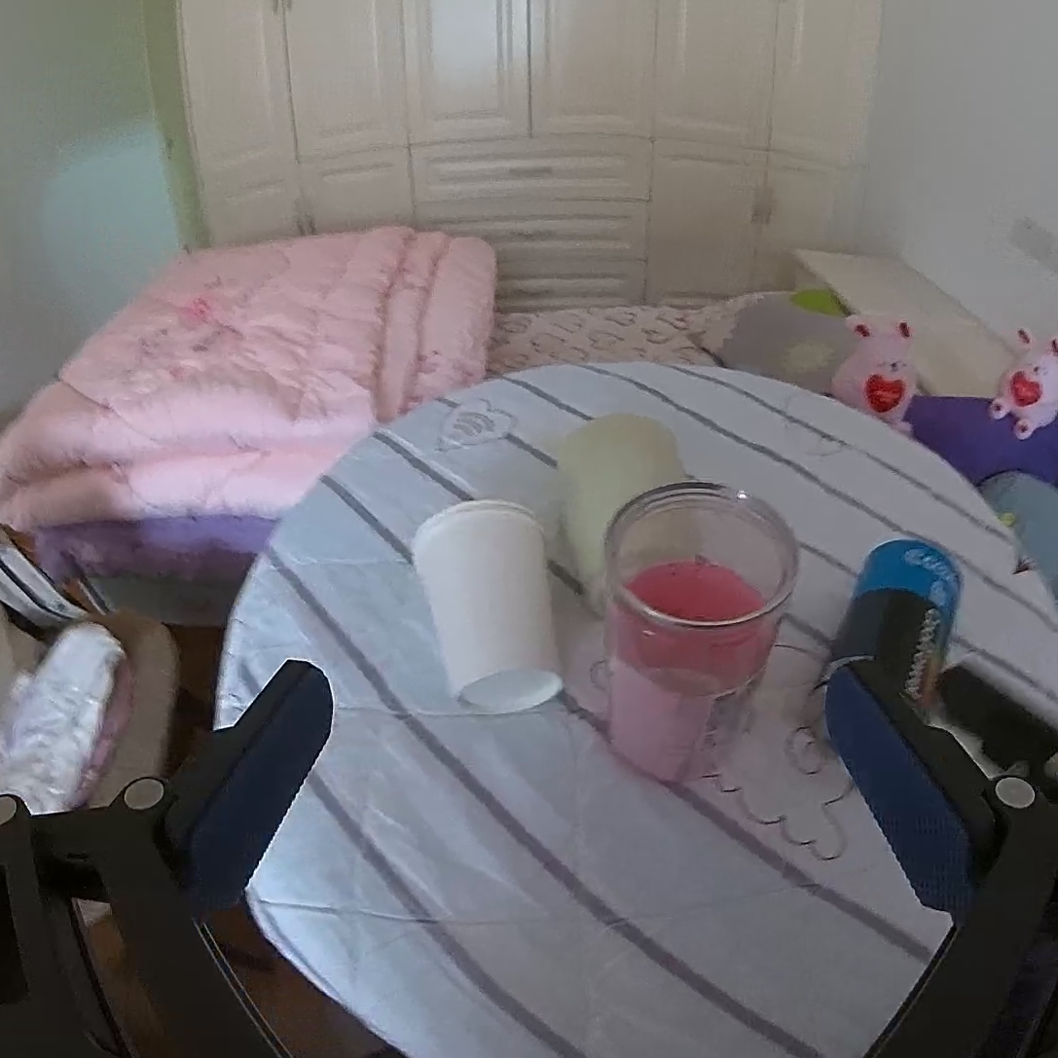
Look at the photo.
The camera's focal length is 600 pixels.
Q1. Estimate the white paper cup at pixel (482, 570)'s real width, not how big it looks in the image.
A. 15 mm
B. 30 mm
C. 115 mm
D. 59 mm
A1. D. 59 mm

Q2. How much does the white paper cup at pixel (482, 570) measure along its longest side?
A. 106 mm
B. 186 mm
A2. A. 106 mm

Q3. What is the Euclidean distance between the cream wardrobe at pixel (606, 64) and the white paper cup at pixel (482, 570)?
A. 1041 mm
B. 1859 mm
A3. B. 1859 mm

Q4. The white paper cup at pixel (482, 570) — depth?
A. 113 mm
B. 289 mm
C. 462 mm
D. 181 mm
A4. B. 289 mm

